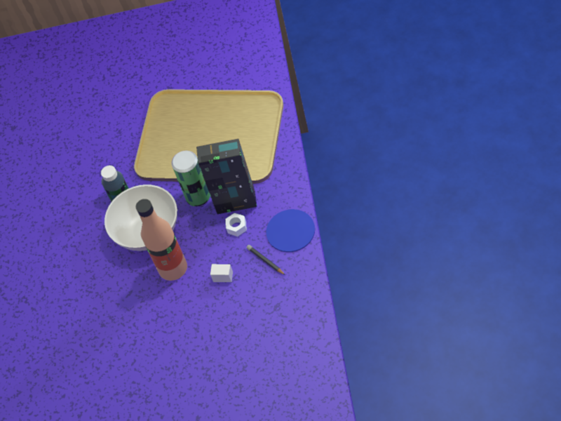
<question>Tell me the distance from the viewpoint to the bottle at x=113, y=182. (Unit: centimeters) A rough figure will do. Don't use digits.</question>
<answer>Two hundred twenty-seven centimetres.</answer>
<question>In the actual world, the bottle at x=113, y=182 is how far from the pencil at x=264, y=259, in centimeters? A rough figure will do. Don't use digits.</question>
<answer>Thirty-six centimetres.</answer>
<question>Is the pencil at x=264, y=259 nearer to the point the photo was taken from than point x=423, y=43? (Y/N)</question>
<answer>Y.</answer>
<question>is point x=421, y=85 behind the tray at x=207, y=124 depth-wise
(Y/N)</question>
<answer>Y.</answer>
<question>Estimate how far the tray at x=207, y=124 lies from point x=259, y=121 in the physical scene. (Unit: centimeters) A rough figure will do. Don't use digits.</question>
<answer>Eleven centimetres.</answer>
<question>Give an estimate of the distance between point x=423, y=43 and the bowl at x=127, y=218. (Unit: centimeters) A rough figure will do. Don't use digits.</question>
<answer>One hundred thirty centimetres.</answer>
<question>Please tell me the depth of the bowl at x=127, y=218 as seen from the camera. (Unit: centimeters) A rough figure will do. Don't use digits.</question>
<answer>Two hundred thirty centimetres.</answer>
